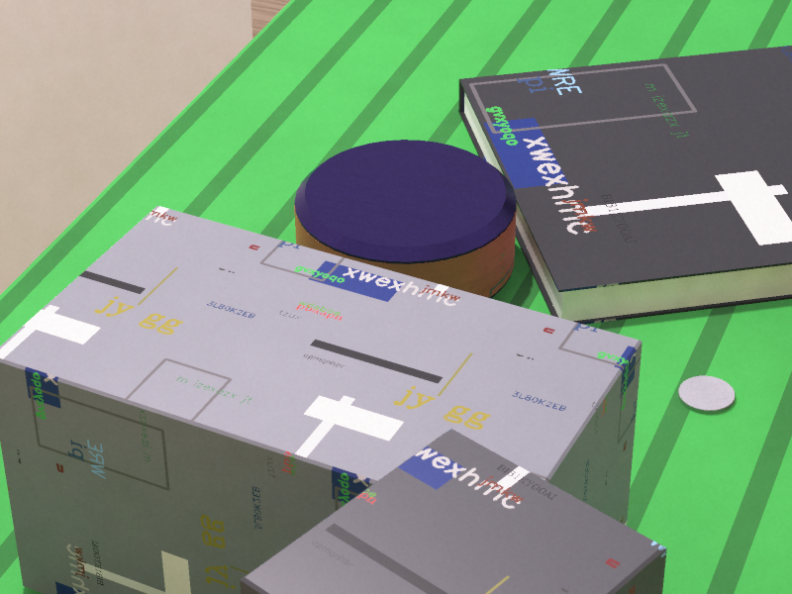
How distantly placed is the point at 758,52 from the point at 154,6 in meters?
0.65

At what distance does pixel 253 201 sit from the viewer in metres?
0.80

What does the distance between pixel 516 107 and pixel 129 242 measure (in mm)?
265

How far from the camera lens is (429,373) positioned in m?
0.55

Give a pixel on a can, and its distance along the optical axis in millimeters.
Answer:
(413, 213), 724 millimeters

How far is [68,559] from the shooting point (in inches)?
23.29

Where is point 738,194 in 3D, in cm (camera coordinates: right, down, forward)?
(13.6, -4.1, 76.7)

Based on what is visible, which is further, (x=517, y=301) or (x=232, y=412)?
(x=517, y=301)

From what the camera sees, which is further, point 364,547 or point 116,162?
point 116,162

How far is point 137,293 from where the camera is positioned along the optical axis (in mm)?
583

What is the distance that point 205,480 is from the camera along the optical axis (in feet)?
1.78

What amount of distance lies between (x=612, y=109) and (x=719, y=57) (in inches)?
2.73

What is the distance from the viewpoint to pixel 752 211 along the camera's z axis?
75.7 cm

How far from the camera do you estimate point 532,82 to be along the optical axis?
0.84 metres

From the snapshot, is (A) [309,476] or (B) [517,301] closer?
(A) [309,476]

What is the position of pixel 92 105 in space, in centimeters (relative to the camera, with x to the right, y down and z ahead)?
(-21.2, -13.4, 134.8)

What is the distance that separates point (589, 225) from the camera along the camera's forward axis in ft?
2.46

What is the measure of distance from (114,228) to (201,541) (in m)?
0.25
